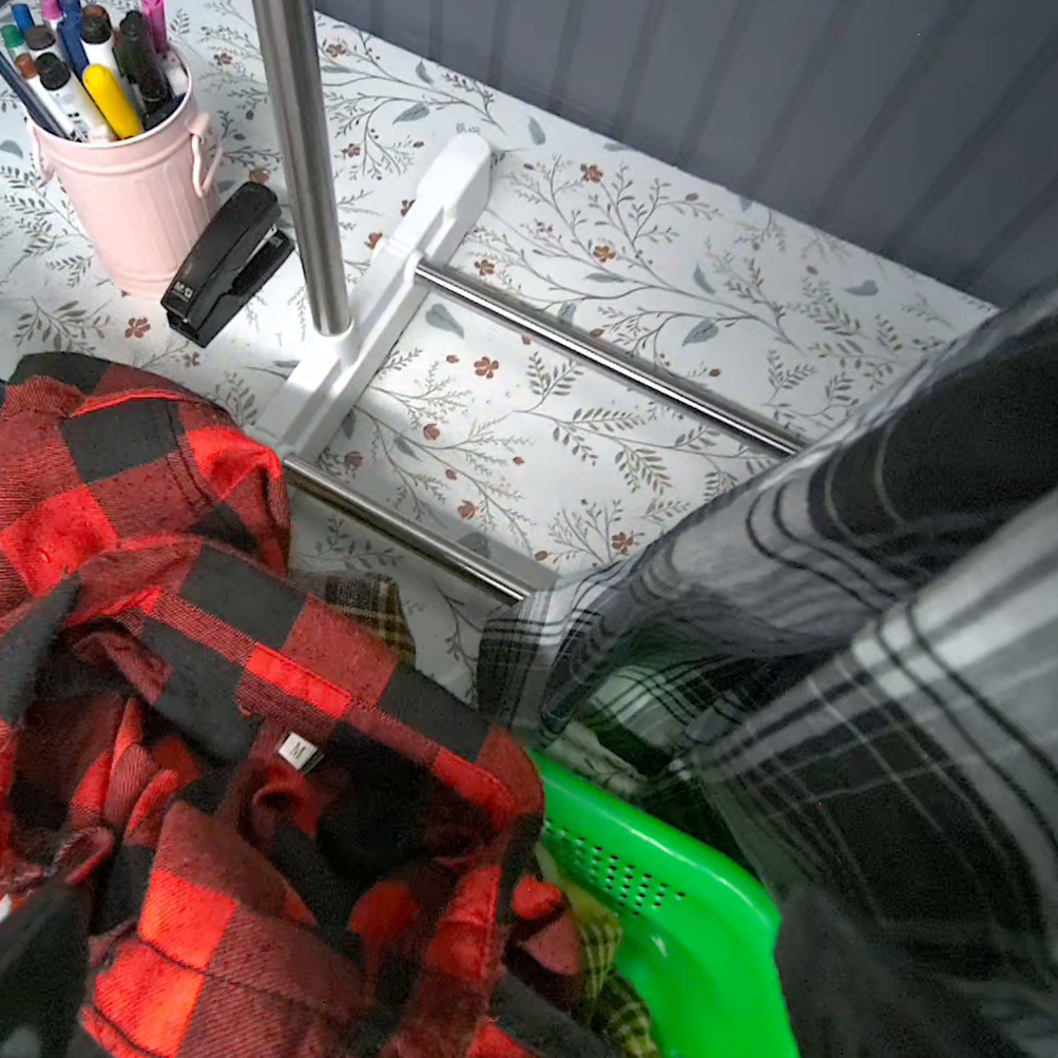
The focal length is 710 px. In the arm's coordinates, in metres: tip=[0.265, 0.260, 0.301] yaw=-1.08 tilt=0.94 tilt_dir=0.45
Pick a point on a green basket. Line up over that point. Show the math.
Green basket: pixel (699, 916)
Where the gripper would land: (427, 923)
Error right in the picture ~ 0.112 m
Error up in the picture ~ 0.002 m
Picture right, in the arm's axes = (cos(yaw), sin(yaw)) = (cos(-1.08), sin(-1.08)) = (0.471, -0.882)
Picture up, in the arm's axes = (-sin(yaw), cos(yaw)) = (0.882, 0.471)
Move = error right * picture right + error up * picture up = 0.112 * (0.471, -0.882) + 0.002 * (0.882, 0.471) = (0.055, -0.098) m
Target = tip + move = (0.265, 0.260) + (0.055, -0.098) = (0.320, 0.162) m
Length of the move = sqrt(0.055**2 + (-0.098)**2) = 0.112 m
Already lined up (within 0.02 m)? 0.112 >= 0.02, so no
